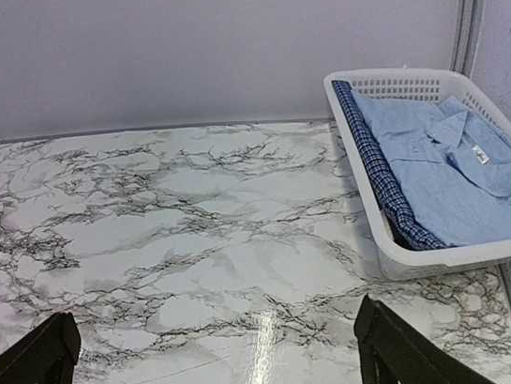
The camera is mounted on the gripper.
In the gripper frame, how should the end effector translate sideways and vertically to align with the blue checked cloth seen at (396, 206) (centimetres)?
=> right: 18.5 centimetres / down: 6.7 centimetres
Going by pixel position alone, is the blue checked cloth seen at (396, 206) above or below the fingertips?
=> above
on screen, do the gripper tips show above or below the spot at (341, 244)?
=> below
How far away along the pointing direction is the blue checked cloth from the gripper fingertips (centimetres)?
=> about 17.4 centimetres
